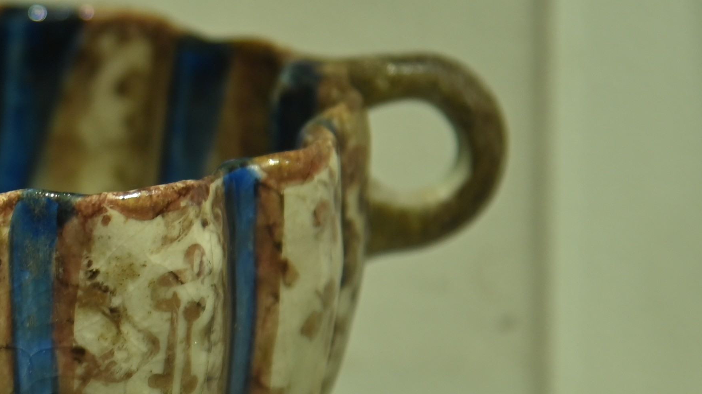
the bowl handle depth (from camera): 43 centimeters.
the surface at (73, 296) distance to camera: 36 centimeters.
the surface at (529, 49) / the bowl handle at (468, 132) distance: 6 centimeters.
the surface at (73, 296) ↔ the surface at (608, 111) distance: 16 centimeters.
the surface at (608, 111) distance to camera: 49 centimeters.
